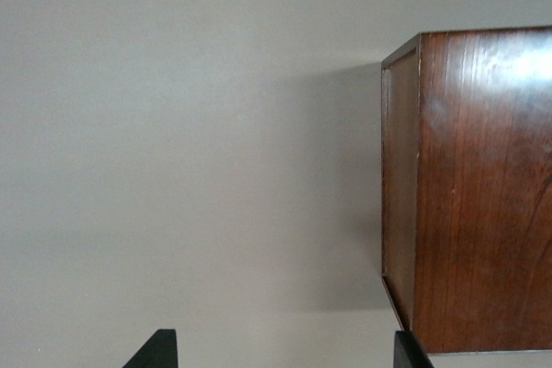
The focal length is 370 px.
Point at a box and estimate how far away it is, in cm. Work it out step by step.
Pixel: (505, 187)
Edge pixels: (496, 31), (496, 350)
Span in the image = 350 - 31 = 319 px
Actual span ≈ 33.8 cm
Depth = focal length * actual span / span in the image = 370 * 33.8 / 319 = 39.2 cm
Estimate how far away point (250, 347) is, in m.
0.669
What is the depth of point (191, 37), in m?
0.539
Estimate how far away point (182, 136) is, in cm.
57.6
